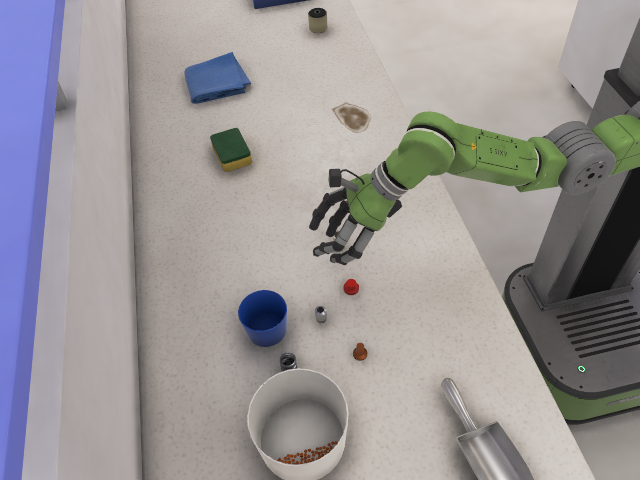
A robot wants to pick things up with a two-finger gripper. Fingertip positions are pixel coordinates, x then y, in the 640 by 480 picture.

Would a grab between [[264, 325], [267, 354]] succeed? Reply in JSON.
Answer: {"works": true}

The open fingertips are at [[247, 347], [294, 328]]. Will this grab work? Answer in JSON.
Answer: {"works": true}

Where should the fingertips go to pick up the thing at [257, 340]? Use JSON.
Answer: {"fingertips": [[264, 328], [270, 349]]}

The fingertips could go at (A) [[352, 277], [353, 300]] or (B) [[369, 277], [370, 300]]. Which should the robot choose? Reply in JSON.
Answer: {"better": "A", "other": "misses"}

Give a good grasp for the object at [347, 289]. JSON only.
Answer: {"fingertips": [[349, 276], [354, 301]]}

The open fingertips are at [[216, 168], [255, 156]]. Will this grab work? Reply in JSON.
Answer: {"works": true}

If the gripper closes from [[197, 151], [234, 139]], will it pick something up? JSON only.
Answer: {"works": false, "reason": "finger_hits_object"}

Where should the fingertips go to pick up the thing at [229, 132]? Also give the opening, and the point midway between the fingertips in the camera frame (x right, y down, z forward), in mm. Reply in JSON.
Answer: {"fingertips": [[212, 158], [250, 147]], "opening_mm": 86, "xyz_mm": [-191, -188, 1284]}

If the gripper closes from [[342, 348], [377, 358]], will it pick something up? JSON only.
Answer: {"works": true}

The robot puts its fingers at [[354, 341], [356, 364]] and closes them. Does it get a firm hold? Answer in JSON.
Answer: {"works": true}

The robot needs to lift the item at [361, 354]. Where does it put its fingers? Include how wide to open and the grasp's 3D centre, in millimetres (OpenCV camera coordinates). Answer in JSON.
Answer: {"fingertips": [[348, 353], [371, 353]], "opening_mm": 36, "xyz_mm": [65, 185, 965]}

